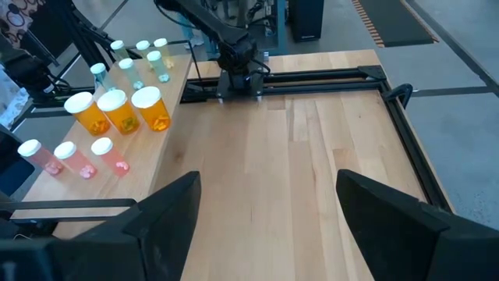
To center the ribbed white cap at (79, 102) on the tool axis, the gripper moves 28.7 cm left and 3.2 cm down.
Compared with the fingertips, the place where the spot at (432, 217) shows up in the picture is lower.
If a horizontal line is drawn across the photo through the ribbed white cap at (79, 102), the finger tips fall below it.
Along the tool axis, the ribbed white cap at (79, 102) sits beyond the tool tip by 30.9 cm.
